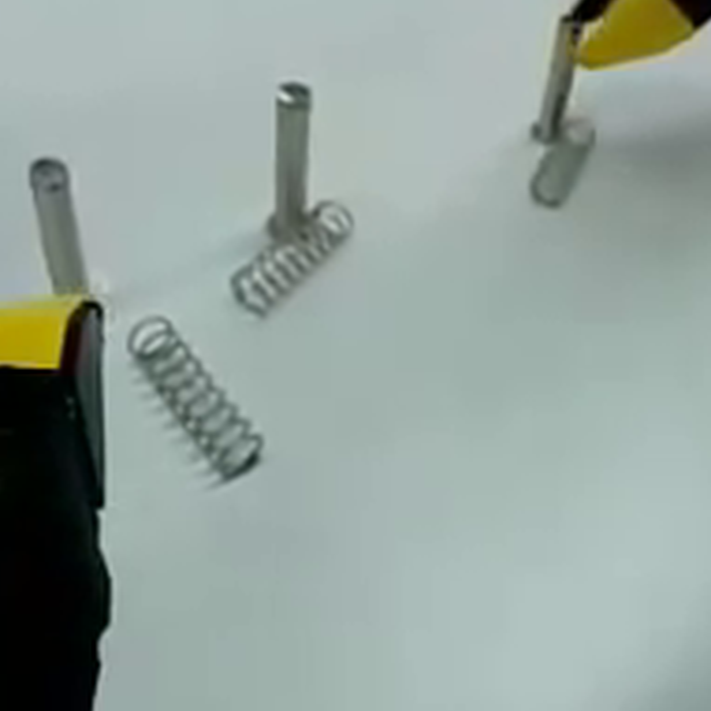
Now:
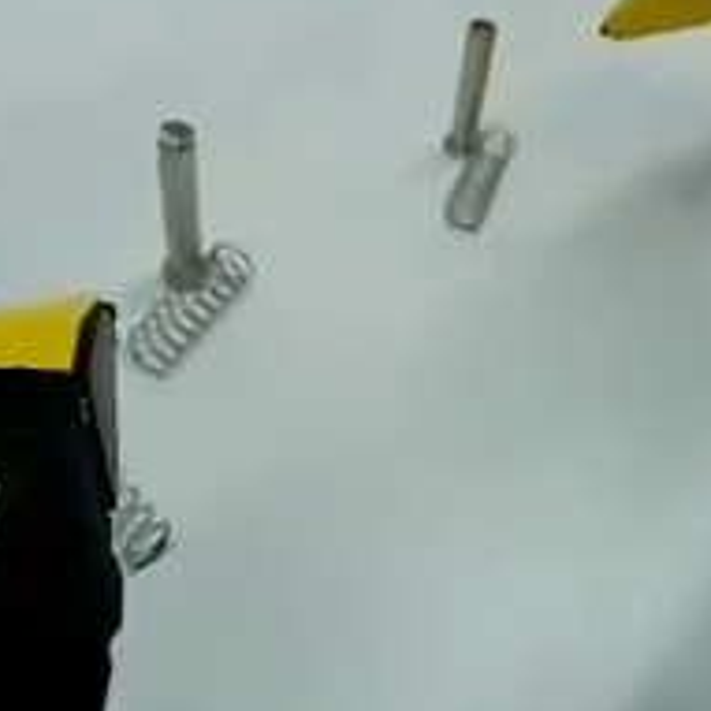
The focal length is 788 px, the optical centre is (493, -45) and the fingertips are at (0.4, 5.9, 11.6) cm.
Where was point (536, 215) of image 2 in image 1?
[612, 198]
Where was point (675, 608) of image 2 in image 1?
out of view
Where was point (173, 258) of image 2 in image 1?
[278, 213]
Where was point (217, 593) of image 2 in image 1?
[294, 531]
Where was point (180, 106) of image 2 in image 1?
[294, 71]
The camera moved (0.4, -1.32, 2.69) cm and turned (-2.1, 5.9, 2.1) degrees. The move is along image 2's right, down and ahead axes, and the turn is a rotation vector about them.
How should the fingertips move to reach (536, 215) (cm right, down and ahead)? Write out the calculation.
Same point in image 1: (612, 198)
Lens distortion: small
Without the rotation = (612, 198) rotated by (2.1, -5.9, -2.1) degrees = (537, 161)
Parallax in y = 161 - 215 = -54 px
Pixels from centre = 161 - (-45) = 206 px
Depth = (focal length * move down - pixels from centre * move ahead) / parallax = (788 * (-1.32) - 206 * 2.69) / (-54) = (-1040.16 - 554.14) / (-54) = -1594.3 / (-54) = 29.5 cm
Right of the camera ~ 1.6 cm
Down from the camera ~ 10.1 cm
Offset = (right, down, depth) - fingertips = (1.6, 10.1, 29.5) - (0.4, 5.9, 11.6) = (1.2, 4.2, 17.9) cm
Between the fingers? no
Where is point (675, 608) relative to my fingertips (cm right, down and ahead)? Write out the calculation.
Same point in image 1: out of view, so can't triangulate
Depth by eye ~ 14.1 cm
Right of the camera ~ 4.5 cm
Down from the camera ~ 16.1 cm
Offset = (right, down, depth) - fingertips = (4.5, 16.1, 14.1) - (0.4, 5.9, 11.6) = (4.1, 10.2, 2.5) cm
Between the fingers? no
